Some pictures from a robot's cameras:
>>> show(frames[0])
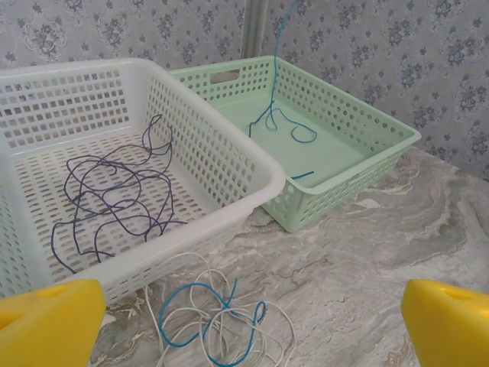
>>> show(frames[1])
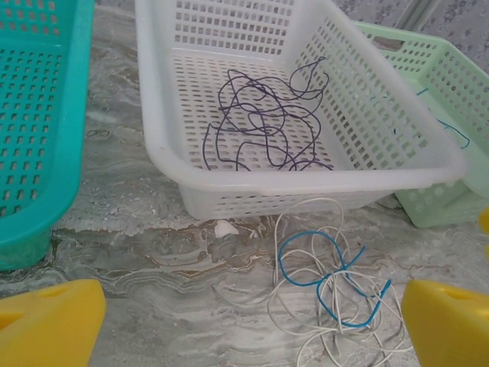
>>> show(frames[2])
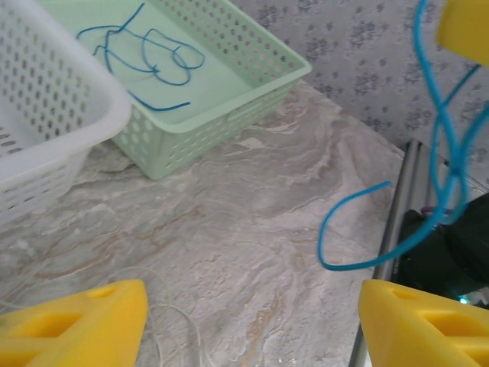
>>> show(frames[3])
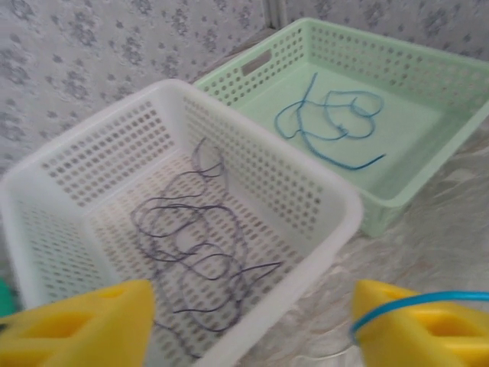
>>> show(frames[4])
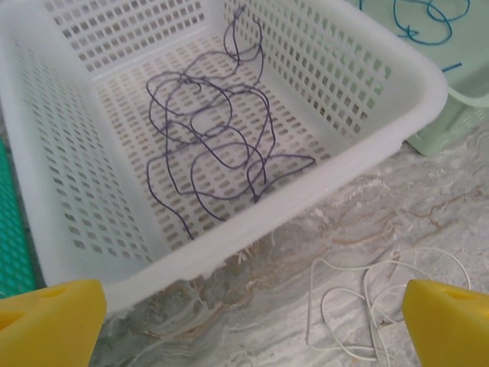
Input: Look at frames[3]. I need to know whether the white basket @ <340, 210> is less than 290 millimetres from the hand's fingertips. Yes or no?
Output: yes
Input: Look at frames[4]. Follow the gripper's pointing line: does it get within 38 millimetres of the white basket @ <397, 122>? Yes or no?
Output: no
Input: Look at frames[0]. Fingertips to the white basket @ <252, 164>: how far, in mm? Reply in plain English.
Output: Distance is 228 millimetres.
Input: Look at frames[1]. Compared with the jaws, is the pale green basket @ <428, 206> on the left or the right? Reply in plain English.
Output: The pale green basket @ <428, 206>? right.
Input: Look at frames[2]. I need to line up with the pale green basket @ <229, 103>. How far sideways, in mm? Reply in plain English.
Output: My estimate is 21 millimetres left.
